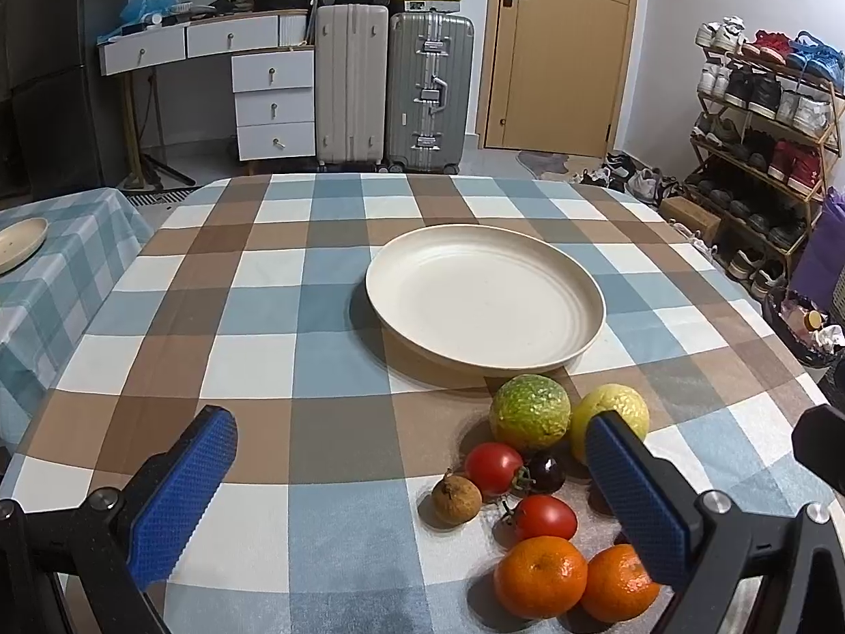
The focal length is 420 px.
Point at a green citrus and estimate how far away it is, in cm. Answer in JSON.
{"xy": [528, 412], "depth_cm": 21.0}
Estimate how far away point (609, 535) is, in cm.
18.5
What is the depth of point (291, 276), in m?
0.38
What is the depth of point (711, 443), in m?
0.23
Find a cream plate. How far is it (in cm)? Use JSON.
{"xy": [482, 301], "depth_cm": 35.4}
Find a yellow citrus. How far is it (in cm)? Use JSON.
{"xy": [622, 400], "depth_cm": 21.3}
